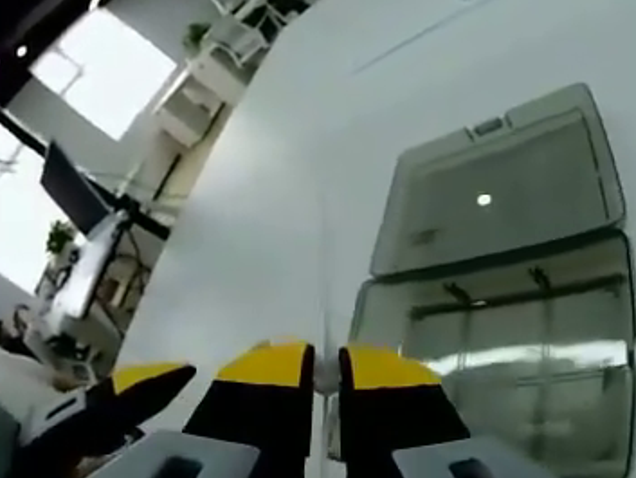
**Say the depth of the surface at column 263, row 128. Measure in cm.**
69.4 cm

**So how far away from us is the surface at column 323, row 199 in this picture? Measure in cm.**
41.7 cm

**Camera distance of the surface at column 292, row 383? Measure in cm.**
9.0 cm

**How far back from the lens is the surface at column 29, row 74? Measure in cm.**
370.5 cm

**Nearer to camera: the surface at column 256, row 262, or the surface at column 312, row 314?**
the surface at column 312, row 314

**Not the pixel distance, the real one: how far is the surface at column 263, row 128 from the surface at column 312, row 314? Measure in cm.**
46.1 cm

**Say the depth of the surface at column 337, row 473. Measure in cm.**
23.1 cm

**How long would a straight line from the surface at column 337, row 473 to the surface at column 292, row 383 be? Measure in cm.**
19.3 cm

